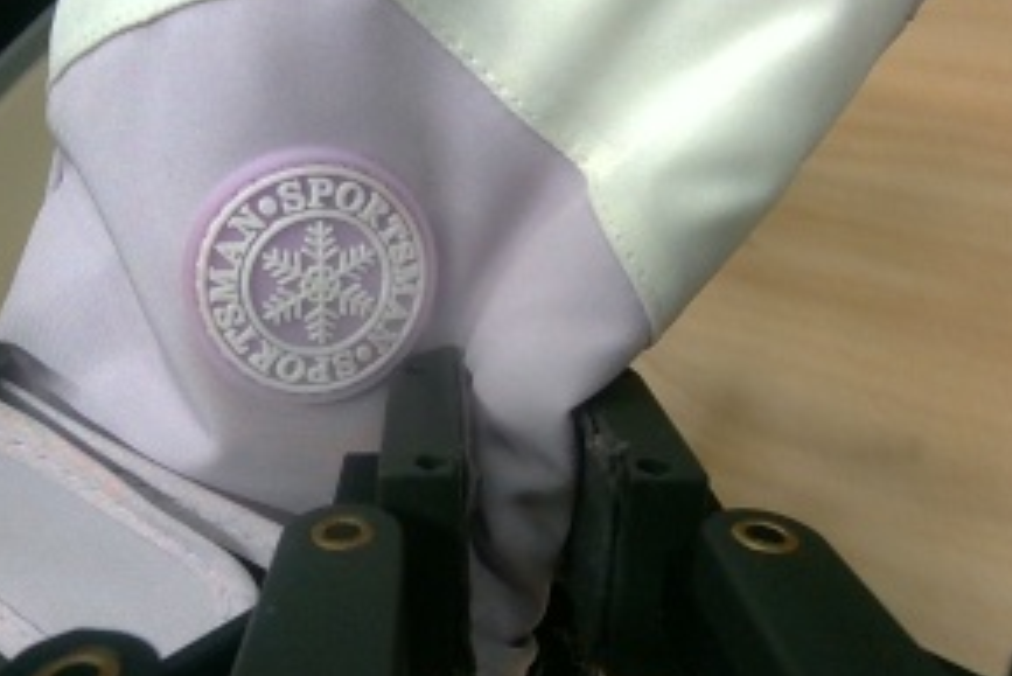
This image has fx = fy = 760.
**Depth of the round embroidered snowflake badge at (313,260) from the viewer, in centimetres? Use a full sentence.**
The round embroidered snowflake badge at (313,260) lies at roughly 8.7 cm from the camera.

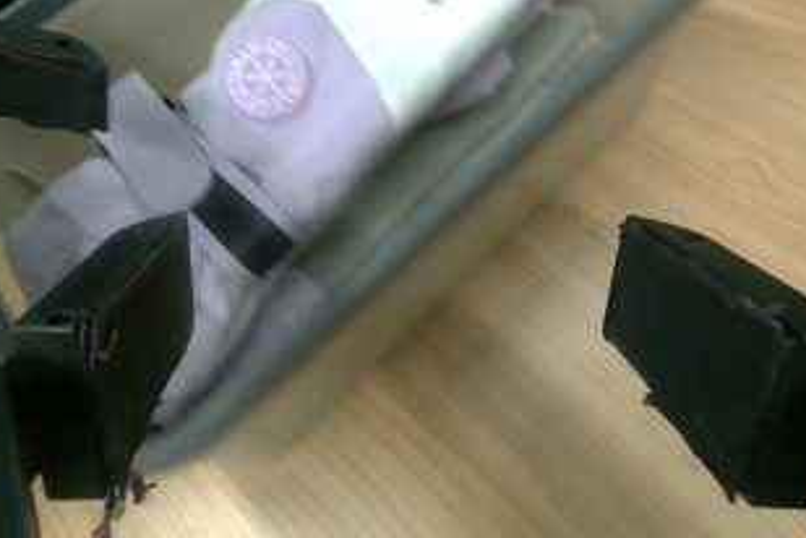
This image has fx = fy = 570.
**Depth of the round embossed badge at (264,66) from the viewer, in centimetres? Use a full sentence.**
The round embossed badge at (264,66) lies at roughly 19.7 cm from the camera.

